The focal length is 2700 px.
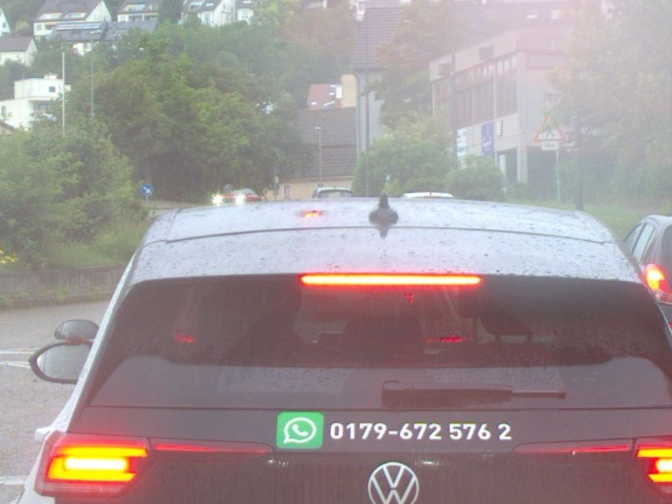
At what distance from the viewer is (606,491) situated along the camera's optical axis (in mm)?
5796

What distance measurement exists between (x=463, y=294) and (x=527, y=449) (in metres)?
0.36

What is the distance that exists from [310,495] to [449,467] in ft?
1.01

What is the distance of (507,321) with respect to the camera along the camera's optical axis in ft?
19.1

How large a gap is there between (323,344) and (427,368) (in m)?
0.28

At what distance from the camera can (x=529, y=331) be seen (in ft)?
19.1

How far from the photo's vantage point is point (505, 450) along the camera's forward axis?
578 centimetres

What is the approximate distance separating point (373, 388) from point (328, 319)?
0.59 feet

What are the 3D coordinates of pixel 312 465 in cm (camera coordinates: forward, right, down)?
(578, -5, 45)

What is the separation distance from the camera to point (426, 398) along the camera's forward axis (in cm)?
579

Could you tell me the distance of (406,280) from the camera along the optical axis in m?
5.76

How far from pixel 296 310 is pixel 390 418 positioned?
0.32m

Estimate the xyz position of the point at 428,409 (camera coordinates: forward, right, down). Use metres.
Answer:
(5.80, 0.20, 0.34)

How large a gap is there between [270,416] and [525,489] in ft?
1.86

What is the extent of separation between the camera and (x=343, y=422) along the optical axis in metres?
5.92

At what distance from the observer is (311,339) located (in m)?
5.80

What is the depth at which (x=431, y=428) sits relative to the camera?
5.82 metres

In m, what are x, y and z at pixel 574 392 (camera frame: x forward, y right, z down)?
(5.92, 0.52, 0.31)
